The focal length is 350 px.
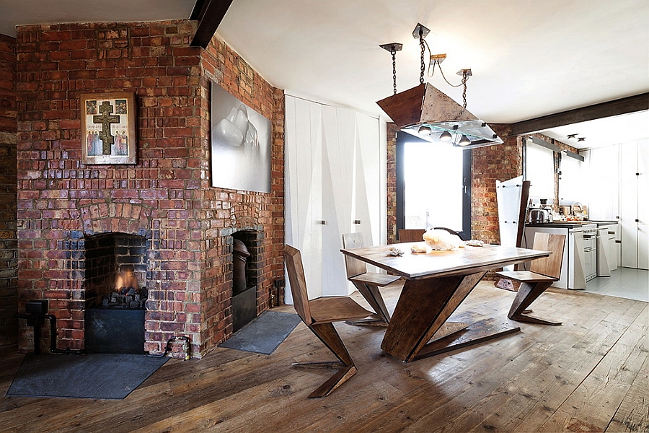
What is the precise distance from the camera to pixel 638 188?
251 inches

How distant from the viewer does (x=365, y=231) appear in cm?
492

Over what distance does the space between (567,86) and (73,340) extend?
5342 mm

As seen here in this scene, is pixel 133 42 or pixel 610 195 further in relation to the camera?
pixel 610 195

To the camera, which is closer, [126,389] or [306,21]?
[126,389]

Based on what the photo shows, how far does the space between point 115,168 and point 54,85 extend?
774 mm

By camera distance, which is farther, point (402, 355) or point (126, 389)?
point (402, 355)

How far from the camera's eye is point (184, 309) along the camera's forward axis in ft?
8.59

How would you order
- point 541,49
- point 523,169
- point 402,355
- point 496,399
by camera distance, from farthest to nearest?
point 523,169, point 541,49, point 402,355, point 496,399

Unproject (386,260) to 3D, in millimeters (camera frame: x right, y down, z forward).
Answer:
(475, 332, 2682)

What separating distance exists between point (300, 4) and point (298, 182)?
2101mm

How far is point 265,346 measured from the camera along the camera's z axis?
2818 mm

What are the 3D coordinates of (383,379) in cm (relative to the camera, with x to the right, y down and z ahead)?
(38, 106, 229)

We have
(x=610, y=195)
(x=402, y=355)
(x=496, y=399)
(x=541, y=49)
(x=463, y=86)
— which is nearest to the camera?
(x=496, y=399)

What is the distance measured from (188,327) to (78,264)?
0.95 metres

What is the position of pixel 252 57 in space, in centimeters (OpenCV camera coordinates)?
(-67, -146, 324)

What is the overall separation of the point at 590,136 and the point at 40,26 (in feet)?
25.1

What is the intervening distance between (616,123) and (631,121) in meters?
0.17

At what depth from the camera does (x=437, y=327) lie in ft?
8.68

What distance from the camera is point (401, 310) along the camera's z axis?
2.70 m

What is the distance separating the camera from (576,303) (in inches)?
163

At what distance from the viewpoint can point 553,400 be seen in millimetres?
2033

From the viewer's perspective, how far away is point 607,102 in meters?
4.45
